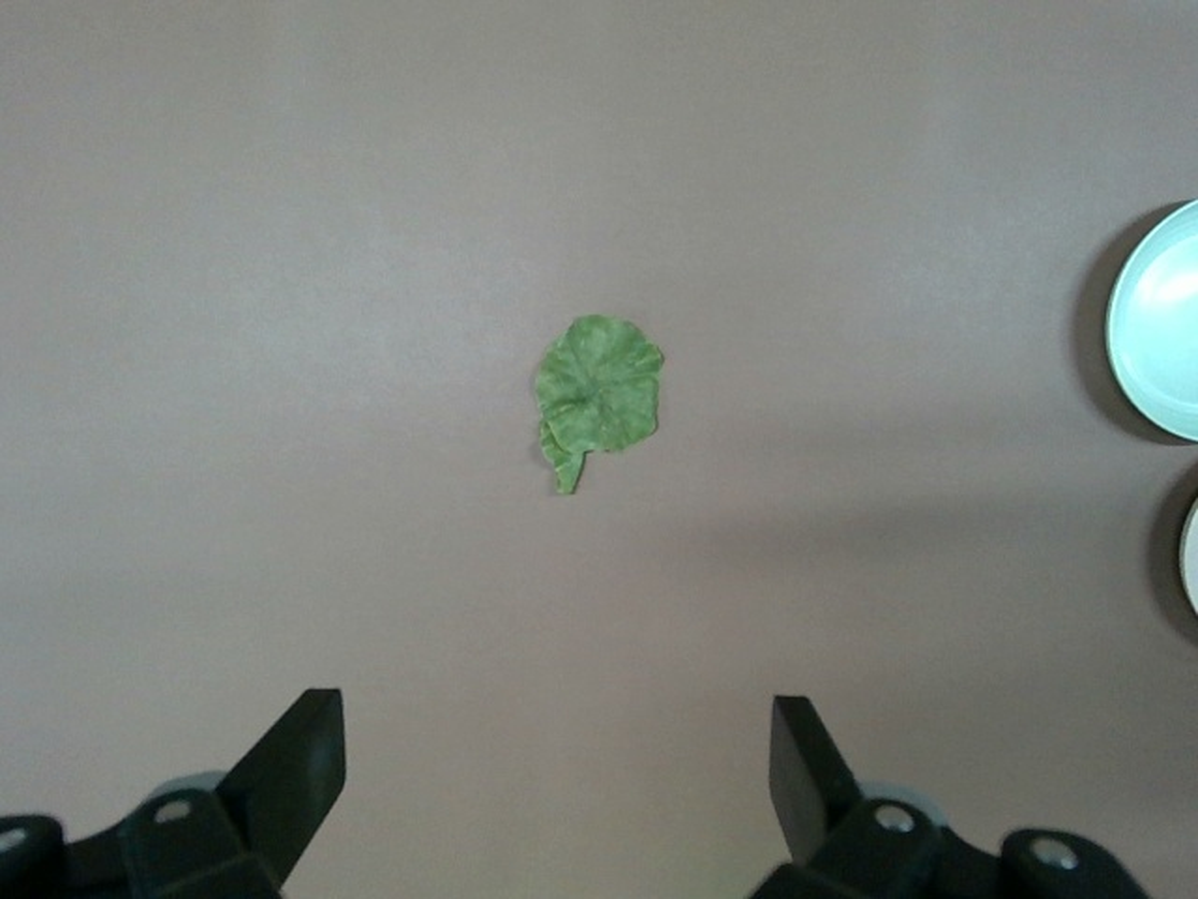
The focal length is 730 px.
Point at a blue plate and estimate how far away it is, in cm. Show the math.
Location: (1154, 298)
Opposite edges: (1152, 231), (1152, 420)
Apparent span = 420 - 231 = 189 px
Real span ≈ 14.8 cm
Depth = focal length · real span / apparent span = 730 · 14.8 / 189 = 57.2 cm
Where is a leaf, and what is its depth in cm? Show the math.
Location: (601, 369)
Opposite edges: (540, 403), (656, 403)
Apparent span = 656 - 540 = 116 px
Real span ≈ 9.7 cm
Depth = focal length · real span / apparent span = 730 · 9.7 / 116 = 61.0 cm
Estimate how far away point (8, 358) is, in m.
0.615
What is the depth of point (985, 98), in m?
0.571
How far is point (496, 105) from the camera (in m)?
0.580
